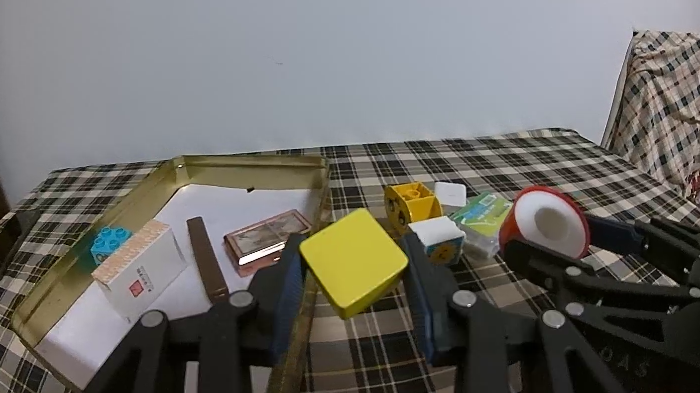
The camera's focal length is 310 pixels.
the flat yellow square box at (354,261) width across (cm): 3
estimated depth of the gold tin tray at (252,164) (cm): 33
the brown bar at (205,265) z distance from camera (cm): 20
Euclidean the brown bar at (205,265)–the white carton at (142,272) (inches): 2
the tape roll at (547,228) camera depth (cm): 16
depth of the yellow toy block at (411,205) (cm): 26
